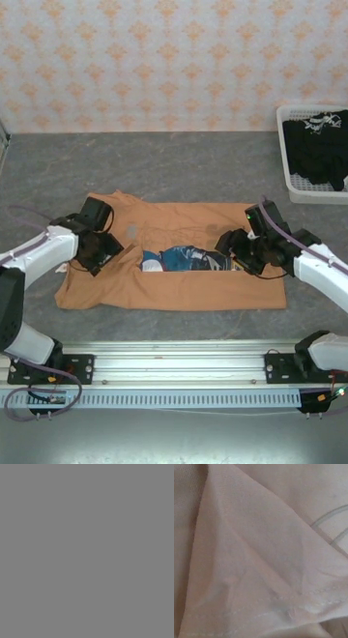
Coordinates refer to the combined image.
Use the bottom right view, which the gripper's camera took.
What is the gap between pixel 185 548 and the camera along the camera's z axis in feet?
0.320

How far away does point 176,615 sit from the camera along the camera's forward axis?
10.4cm

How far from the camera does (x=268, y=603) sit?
0.354 feet

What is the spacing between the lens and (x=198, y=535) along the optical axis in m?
0.095

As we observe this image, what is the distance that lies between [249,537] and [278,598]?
30 mm

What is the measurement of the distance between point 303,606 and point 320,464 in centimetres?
6.3

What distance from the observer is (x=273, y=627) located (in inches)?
4.30

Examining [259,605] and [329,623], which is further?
[329,623]

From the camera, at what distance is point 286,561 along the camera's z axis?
4.36 inches

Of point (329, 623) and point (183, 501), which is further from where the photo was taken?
point (329, 623)

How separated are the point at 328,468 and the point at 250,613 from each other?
0.069 m

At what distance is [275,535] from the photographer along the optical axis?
4.20 inches

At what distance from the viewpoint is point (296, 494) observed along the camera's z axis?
0.108 metres

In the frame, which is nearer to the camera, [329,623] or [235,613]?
[235,613]

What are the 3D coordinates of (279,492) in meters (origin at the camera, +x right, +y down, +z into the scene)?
(0.008, -0.024, 0.105)

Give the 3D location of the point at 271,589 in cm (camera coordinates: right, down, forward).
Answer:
(0.4, 1.7, 10.8)
